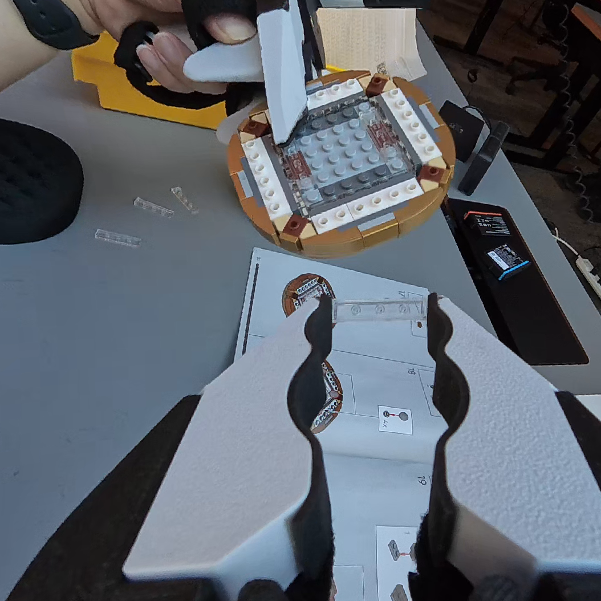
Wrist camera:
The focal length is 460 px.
The depth of the spot at x=514, y=120 is 261.8 centimeters.
The spot at x=459, y=438 and the spot at x=353, y=135 are 17.4 centimeters apart.
Looking through the camera, the spot at x=386, y=285 is about 45.2 centimeters away.
Between the spot at x=419, y=472 and the spot at x=459, y=438, the greater distance from the camera belongs to the spot at x=419, y=472.
Between the spot at x=381, y=334 and the spot at x=353, y=135, the more distant from the lens is the spot at x=381, y=334.
